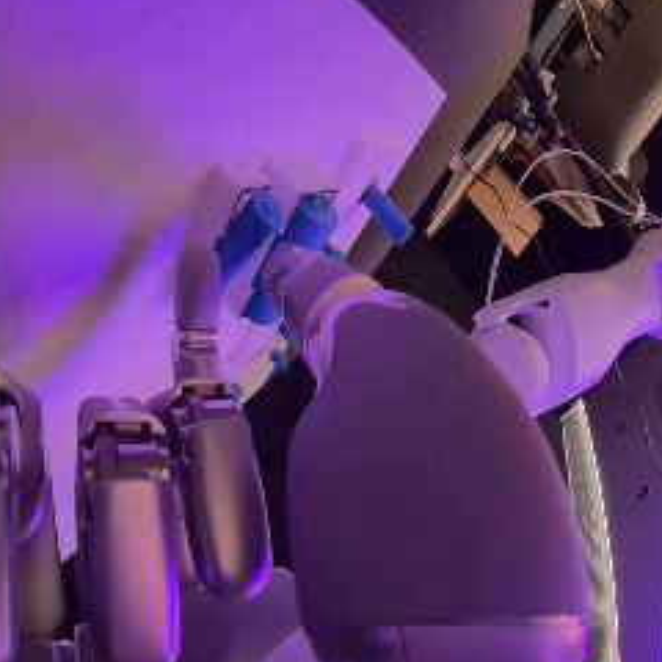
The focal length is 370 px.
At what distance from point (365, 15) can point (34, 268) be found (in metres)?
0.144

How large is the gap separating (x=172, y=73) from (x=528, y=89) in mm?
843

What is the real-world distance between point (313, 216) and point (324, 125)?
42 millimetres

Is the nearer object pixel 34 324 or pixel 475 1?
pixel 34 324

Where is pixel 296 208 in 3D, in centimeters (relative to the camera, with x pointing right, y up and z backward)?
(-1.4, 4.1, -15.3)

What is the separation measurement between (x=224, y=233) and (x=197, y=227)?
1.2cm

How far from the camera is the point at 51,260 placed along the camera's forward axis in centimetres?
8.2

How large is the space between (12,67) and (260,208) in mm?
88

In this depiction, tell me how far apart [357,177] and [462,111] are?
0.990 ft

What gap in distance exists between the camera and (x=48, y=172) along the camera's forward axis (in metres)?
0.066

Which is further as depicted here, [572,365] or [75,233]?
[572,365]

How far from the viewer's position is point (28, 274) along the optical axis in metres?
0.077

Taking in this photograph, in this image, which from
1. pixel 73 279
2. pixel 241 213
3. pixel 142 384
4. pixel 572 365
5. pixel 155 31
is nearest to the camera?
pixel 155 31

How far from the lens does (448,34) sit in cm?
23.1

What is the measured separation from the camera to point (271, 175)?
145mm

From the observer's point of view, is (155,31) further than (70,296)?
No

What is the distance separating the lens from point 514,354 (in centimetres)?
35.7

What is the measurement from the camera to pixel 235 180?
0.122 metres

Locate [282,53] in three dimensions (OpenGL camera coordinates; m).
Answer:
(-0.014, 0.075, -0.112)

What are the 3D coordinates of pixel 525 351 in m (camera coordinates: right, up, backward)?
(0.200, -0.014, -0.358)

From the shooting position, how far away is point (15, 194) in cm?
6.1

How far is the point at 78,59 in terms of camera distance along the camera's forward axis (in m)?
0.057

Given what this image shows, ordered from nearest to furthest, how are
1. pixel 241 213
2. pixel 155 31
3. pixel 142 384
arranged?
pixel 155 31, pixel 241 213, pixel 142 384
